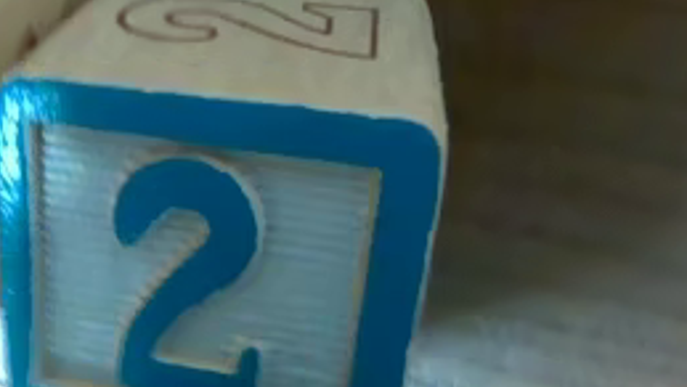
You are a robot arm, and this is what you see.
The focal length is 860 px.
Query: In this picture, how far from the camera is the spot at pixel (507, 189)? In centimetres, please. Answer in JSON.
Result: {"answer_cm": 8.8}
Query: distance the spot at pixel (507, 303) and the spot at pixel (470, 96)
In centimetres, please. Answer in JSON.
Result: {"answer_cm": 2.4}
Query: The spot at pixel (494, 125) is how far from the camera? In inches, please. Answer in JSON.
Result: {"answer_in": 3.4}
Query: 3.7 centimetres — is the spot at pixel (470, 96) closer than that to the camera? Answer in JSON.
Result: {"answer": false}
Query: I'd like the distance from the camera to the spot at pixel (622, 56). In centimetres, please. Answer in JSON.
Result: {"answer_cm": 8.2}
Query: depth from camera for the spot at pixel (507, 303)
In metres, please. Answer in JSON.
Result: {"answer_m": 0.095}
